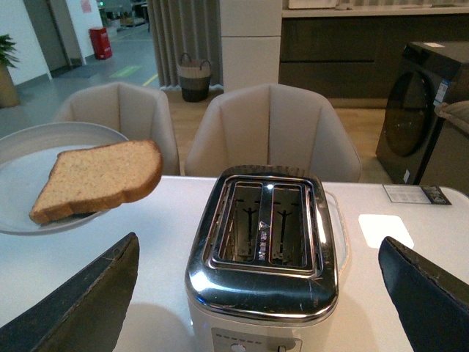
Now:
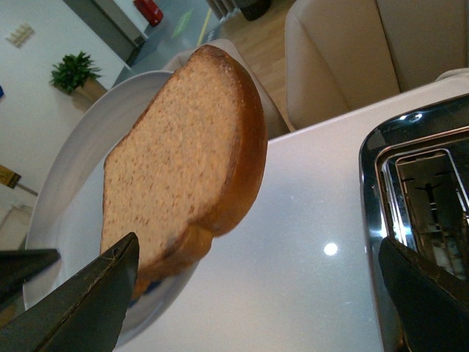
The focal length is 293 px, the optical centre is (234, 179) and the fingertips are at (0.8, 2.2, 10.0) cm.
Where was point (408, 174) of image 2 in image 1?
[240, 196]
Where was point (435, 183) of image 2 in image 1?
[253, 209]
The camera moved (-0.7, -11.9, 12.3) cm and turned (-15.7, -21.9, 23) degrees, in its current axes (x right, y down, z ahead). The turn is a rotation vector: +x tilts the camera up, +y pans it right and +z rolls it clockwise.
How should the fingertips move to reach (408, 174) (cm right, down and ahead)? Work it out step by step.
Same point in image 1: (240, 196)
Lens distortion: small
Corrected for the turn = (240, 196) rotated by (15.7, 21.9, -23) degrees = (348, 85)
Disparity in y = 85 - 174 = -89 px
Pixels from centre = 85 - 179 = -94 px
Depth = (focal length * move down - pixels from centre * move ahead) / disparity = (293 * (-11.9) - (-94) * 12.3) / (-89) = (-3486.7 - (-1156.2)) / (-89) = -2330.5 / (-89) = 26.2 cm
Right of the camera = (x - centre x) * depth / focal length = (408 - 234) * 26.2 / 293 = 15.6 cm
Down from the camera = (y - centre y) * depth / focal length = (174 - 179) * 26.2 / 293 = -0.4 cm
Offset = (right, down, depth) - fingertips = (15.6, -0.4, 26.2) - (0.8, 2.2, 10.0) = (14.8, -2.6, 16.2) cm
Would the fingertips close on that exact spot? no
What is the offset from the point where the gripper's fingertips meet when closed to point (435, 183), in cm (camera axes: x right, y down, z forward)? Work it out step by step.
Same point in image 1: (253, 209)
Lens distortion: small
Corrected for the turn = (253, 209) rotated by (15.7, 21.9, -23) degrees = (368, 92)
Disparity in y = 92 - 183 = -91 px
Pixels from centre = 92 - 179 = -87 px
Depth = (focal length * move down - pixels from centre * move ahead) / disparity = (293 * (-11.9) - (-87) * 12.3) / (-91) = (-3486.7 - (-1070.1)) / (-91) = -2416.6 / (-91) = 26.6 cm
Right of the camera ~ 18.5 cm
Down from the camera ~ 0.4 cm
Offset = (right, down, depth) - fingertips = (18.5, 0.4, 26.6) - (0.8, 2.2, 10.0) = (17.7, -1.8, 16.6) cm
Would the fingertips close on that exact spot? no
